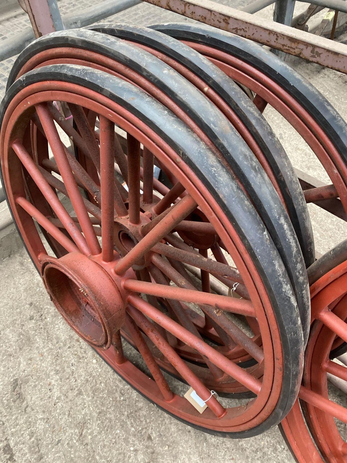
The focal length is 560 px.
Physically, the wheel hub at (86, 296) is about 20.0 centimeters in length.
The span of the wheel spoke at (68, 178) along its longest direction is 31.7 centimeters.
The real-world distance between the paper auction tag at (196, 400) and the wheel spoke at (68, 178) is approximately 56.4 centimeters.
